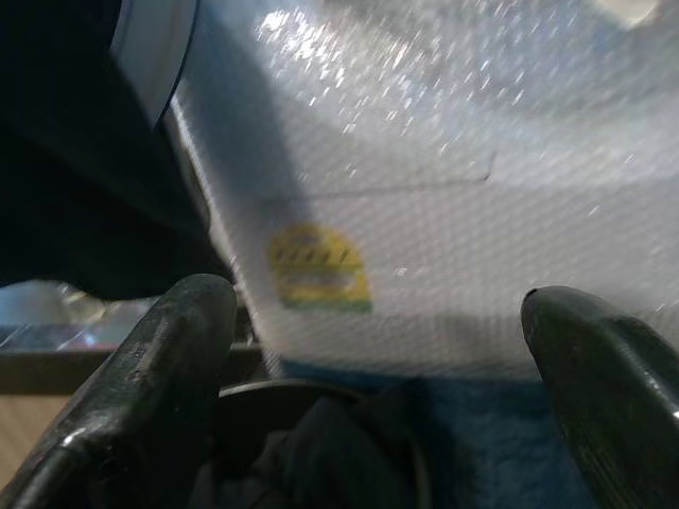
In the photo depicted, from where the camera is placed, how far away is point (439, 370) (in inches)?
13.76

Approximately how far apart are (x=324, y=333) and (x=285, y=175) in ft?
0.458

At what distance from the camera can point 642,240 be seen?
26.0 cm

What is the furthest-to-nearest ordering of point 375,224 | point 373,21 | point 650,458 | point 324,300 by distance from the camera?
point 324,300 → point 375,224 → point 373,21 → point 650,458

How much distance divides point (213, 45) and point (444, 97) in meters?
0.148

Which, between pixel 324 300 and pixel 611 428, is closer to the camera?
pixel 611 428

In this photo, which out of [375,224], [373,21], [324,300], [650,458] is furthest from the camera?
[324,300]

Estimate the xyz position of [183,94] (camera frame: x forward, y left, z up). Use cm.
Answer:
(28.6, 10.8, 10.8)

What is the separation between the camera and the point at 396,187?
0.276 m

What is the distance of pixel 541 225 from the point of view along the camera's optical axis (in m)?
0.265

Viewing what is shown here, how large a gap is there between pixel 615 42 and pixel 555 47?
2.9 centimetres

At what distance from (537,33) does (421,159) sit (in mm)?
89

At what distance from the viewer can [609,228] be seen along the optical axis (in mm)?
259

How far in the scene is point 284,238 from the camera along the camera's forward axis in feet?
1.057

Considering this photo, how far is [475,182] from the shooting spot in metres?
0.262

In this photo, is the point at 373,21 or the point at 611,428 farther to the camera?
the point at 373,21

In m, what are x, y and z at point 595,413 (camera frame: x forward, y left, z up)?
(0.073, -0.043, -0.027)

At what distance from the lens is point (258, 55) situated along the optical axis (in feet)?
0.874

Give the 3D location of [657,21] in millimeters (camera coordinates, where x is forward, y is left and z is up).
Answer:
(214, -158, 118)

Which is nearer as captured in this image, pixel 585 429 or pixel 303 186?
pixel 585 429

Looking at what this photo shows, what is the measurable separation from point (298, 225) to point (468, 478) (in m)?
0.283

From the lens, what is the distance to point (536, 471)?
0.372 meters

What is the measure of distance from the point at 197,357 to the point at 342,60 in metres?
0.228
